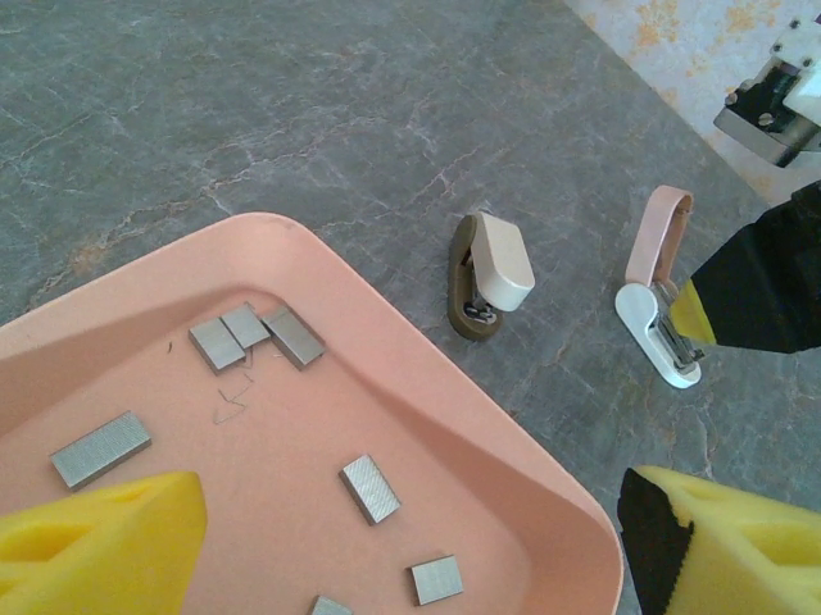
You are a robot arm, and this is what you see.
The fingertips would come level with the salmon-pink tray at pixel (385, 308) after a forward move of 95 mm.
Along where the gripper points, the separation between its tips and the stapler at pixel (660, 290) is 205 mm.
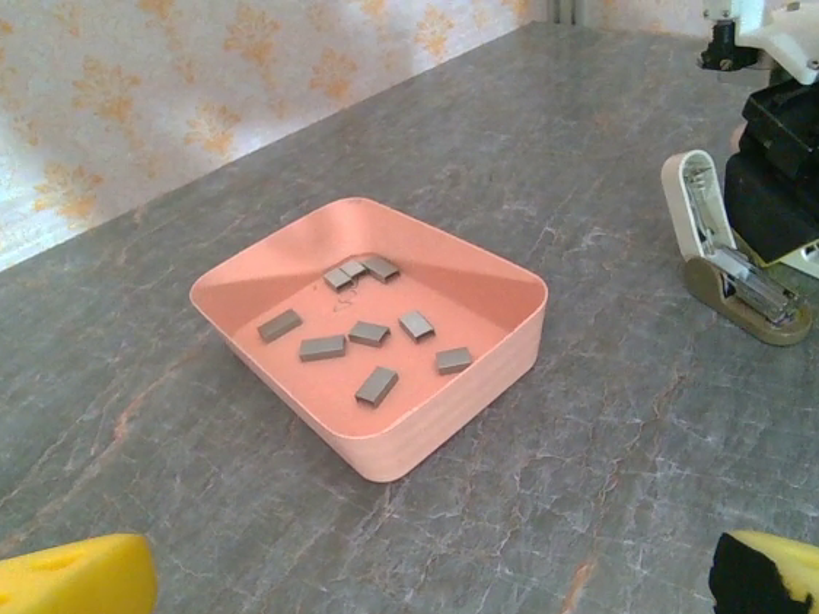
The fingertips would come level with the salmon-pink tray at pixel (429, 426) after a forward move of 145 mm.
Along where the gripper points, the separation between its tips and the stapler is 228 mm.
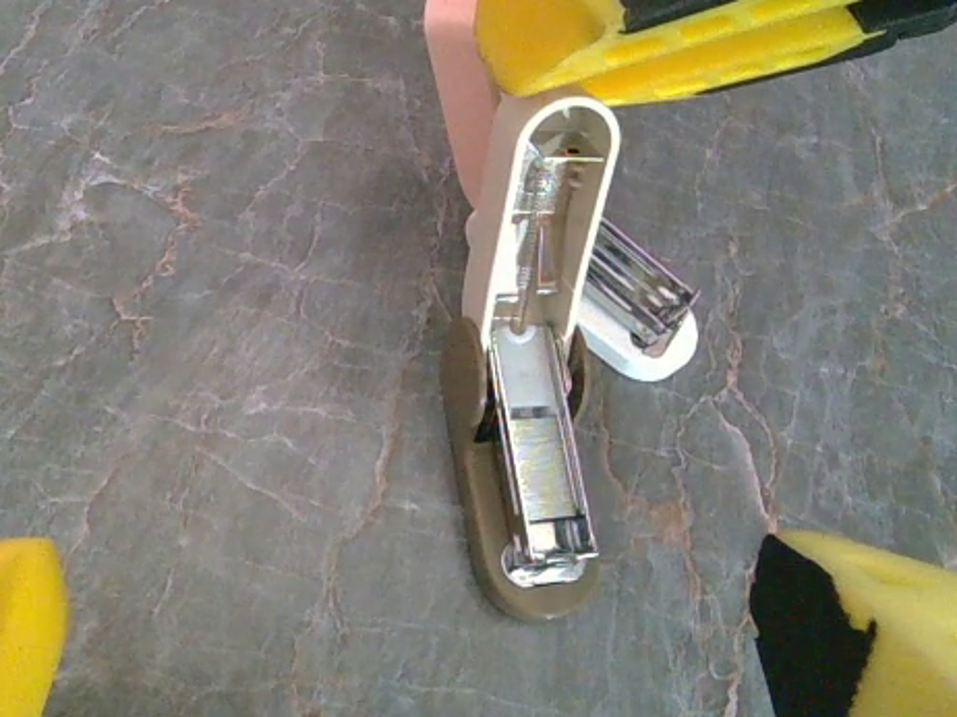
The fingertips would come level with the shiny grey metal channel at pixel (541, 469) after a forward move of 73 mm.
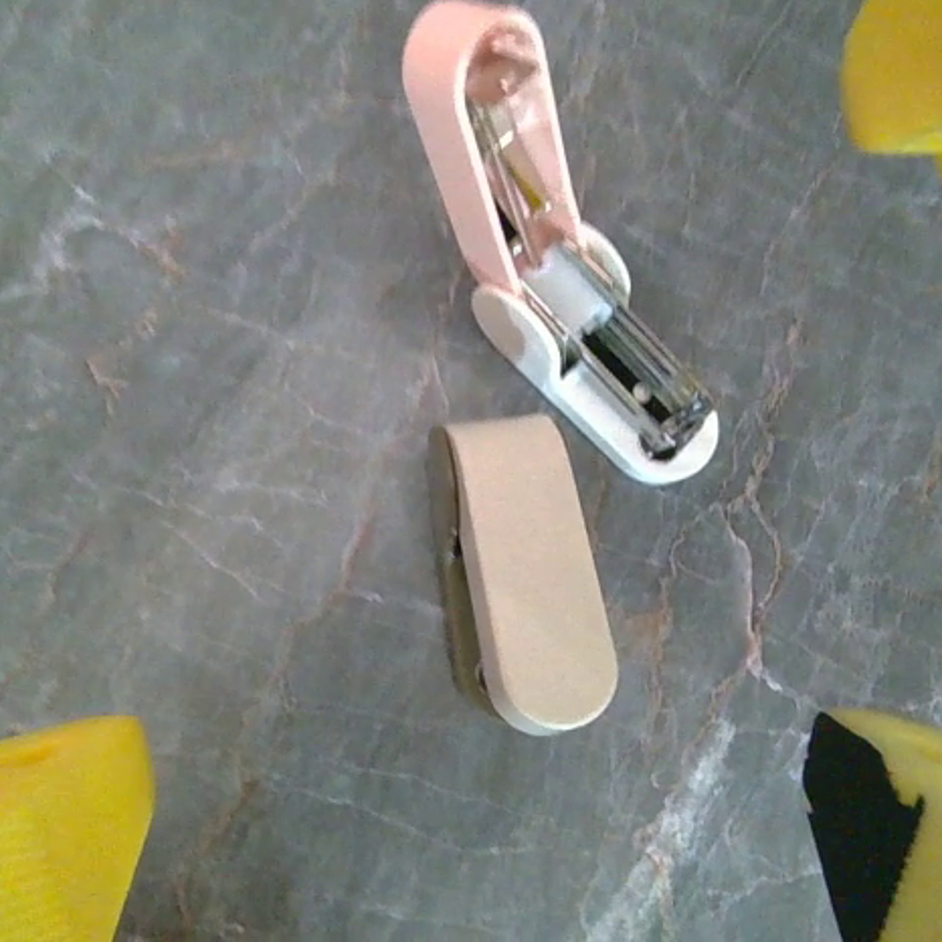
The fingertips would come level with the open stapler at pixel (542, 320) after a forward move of 100 mm.
